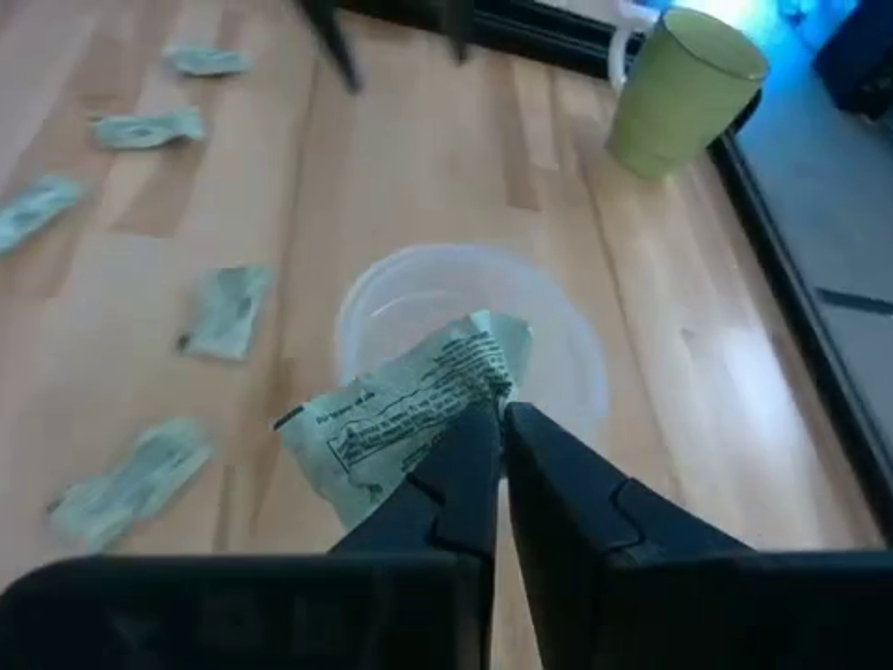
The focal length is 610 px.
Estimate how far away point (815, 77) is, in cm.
306.5
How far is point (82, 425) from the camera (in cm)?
24.9
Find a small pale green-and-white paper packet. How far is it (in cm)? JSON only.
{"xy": [358, 434], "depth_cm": 12.8}
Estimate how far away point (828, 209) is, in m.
2.299
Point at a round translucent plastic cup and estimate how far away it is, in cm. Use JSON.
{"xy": [432, 281], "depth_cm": 25.7}
